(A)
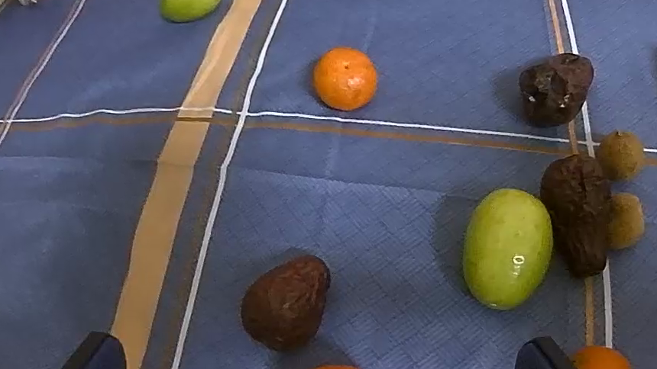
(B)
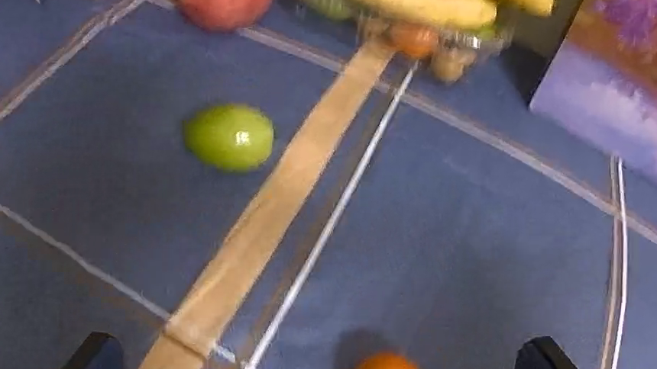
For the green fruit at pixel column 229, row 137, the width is 2 in.
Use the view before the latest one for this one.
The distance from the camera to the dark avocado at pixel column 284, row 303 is 7 in.
